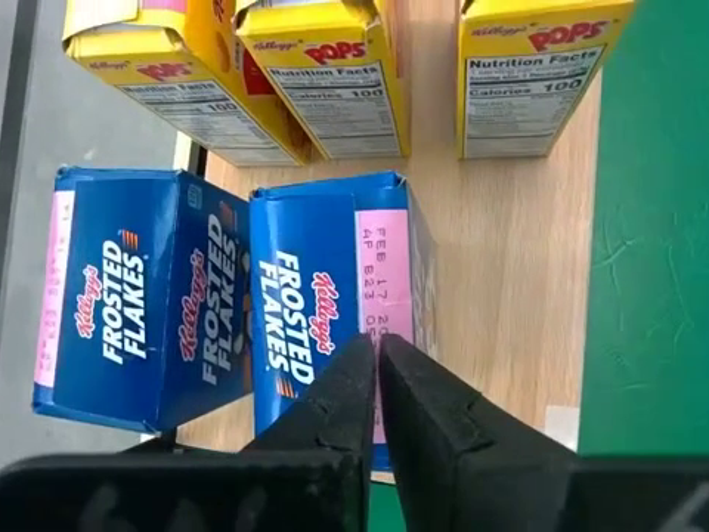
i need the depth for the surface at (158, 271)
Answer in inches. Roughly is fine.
5in

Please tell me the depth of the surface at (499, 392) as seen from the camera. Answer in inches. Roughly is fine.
9in

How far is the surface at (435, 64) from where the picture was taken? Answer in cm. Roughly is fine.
24cm

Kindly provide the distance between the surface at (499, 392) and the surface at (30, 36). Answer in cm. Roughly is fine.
165cm

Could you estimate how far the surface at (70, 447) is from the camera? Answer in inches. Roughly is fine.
48in

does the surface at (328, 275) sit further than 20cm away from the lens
nope

